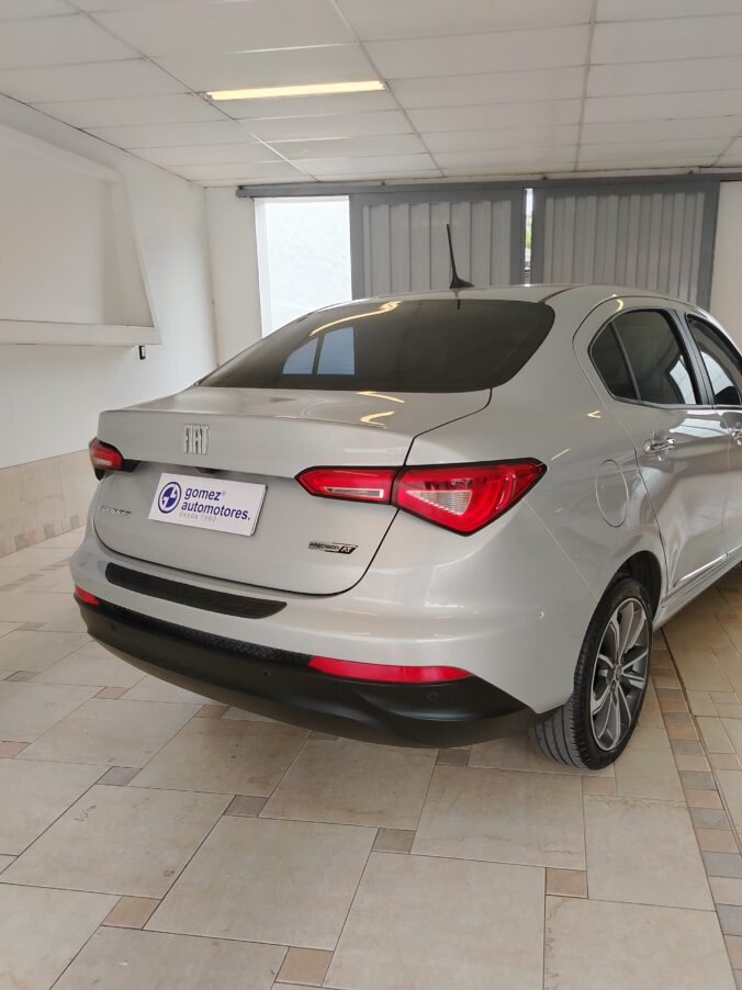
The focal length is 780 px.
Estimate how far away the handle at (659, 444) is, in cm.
235.7
